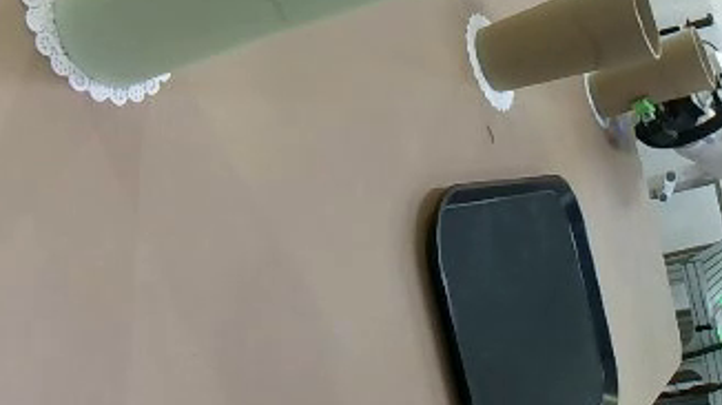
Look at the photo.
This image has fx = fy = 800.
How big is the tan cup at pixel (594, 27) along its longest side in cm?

16.6 cm

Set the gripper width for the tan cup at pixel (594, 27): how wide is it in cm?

7.4 cm

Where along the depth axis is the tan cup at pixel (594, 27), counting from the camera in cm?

70.0 cm

